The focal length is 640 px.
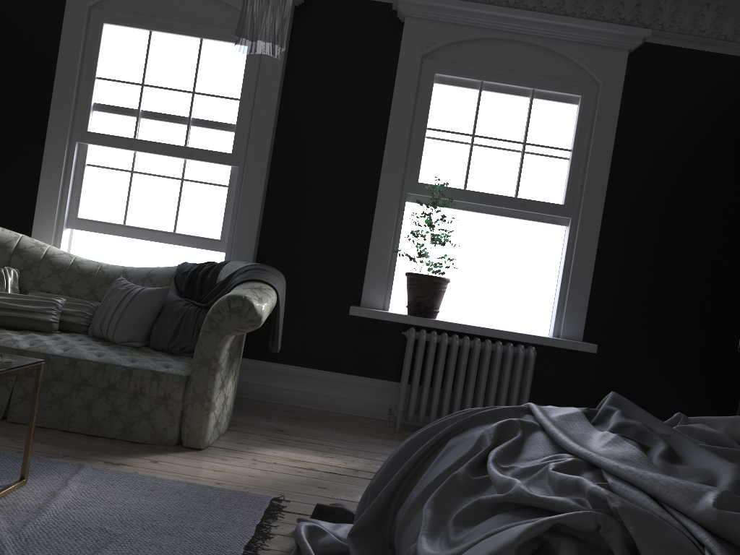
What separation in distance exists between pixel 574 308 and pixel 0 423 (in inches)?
164

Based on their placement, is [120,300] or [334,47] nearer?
[120,300]

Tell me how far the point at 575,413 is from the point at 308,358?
3105 mm

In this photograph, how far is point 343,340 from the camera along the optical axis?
5.41m

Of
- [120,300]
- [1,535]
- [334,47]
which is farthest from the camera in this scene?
[334,47]

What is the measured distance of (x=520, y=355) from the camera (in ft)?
16.5

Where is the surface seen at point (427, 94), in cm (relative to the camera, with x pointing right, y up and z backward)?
(47, 161, -527)

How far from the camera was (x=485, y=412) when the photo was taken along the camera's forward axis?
2.70 m

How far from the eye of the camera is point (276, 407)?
5226 mm

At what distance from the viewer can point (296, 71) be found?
5.39 m

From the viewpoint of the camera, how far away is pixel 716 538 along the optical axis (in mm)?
1433

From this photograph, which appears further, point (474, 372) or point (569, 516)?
point (474, 372)

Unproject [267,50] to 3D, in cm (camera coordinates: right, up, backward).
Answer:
(-36, 85, -227)

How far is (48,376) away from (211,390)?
3.17 feet

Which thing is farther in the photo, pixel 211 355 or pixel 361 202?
pixel 361 202

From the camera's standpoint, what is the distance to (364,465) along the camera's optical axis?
157 inches

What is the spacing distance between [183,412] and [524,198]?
317 centimetres

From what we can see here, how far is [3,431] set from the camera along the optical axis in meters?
3.55

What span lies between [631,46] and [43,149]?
495 cm

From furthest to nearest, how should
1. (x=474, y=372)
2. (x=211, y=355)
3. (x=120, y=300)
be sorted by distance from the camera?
(x=474, y=372)
(x=120, y=300)
(x=211, y=355)

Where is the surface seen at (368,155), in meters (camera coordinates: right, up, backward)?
(-0.01, 1.13, -5.39)

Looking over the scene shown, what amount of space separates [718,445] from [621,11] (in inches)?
160

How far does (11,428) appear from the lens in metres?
3.61
